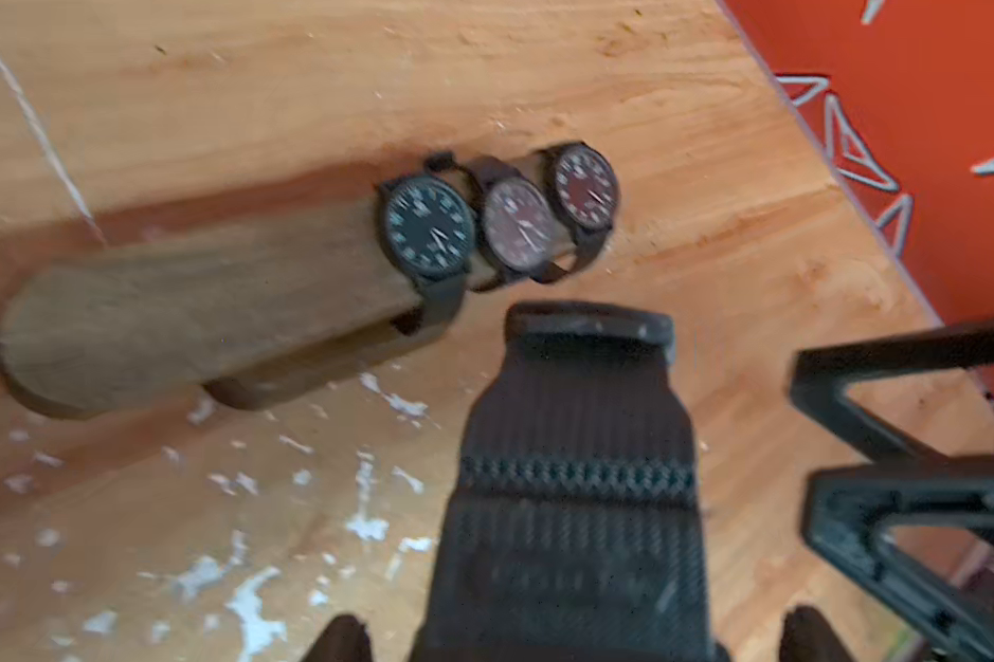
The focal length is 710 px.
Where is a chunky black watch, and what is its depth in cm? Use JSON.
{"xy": [512, 210], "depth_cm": 31.9}
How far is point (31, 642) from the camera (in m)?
0.244
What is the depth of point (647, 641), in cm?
7.7
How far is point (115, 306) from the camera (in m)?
0.230
